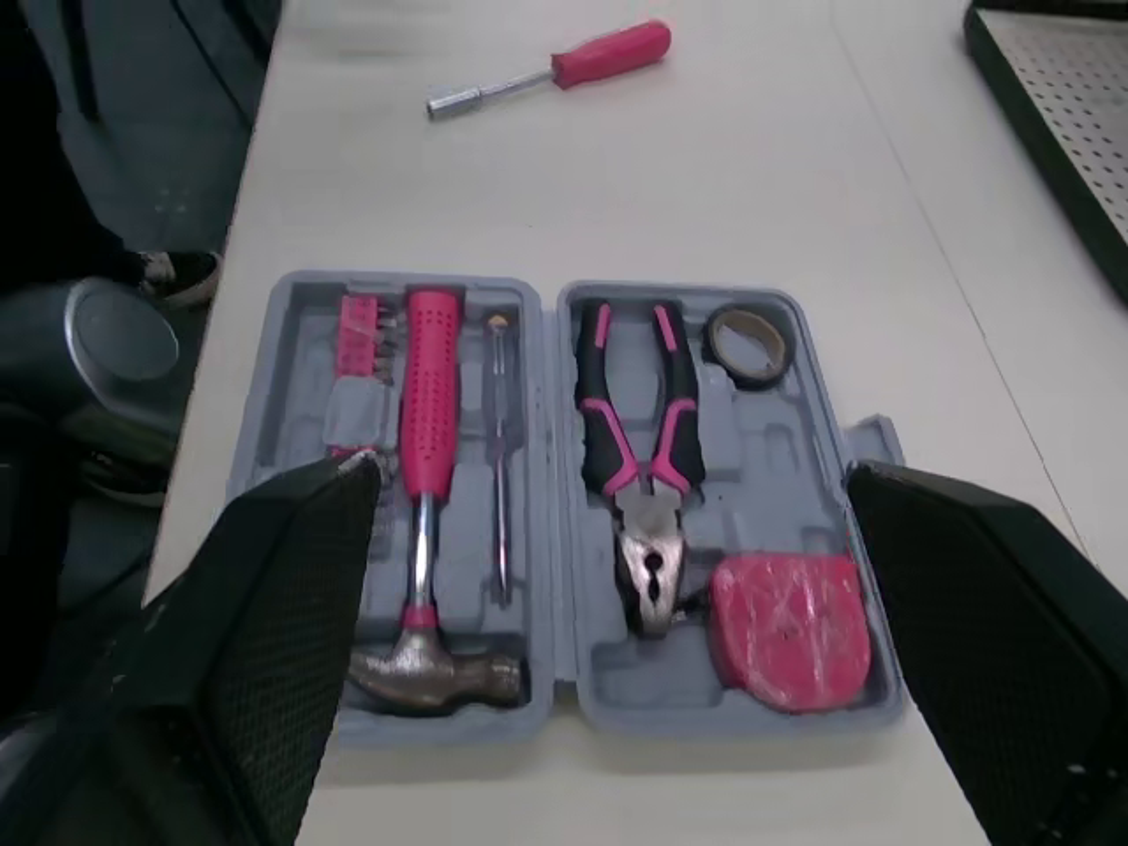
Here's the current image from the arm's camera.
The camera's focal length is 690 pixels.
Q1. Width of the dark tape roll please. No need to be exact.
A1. I'd say 4 centimeters.

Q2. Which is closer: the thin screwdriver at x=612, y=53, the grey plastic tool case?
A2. The grey plastic tool case is closer.

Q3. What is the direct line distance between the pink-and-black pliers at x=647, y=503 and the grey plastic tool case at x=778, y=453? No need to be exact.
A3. roughly 7 centimeters

